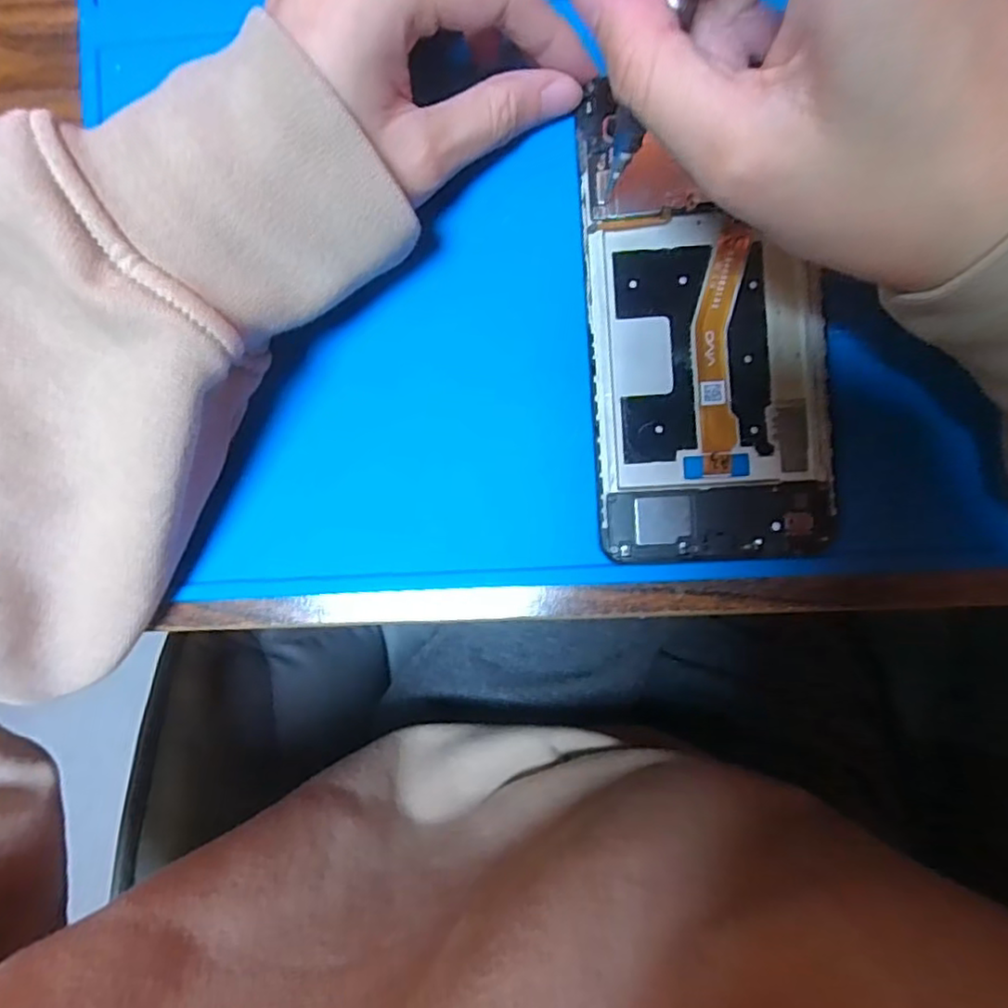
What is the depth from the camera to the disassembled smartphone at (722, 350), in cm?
19.8
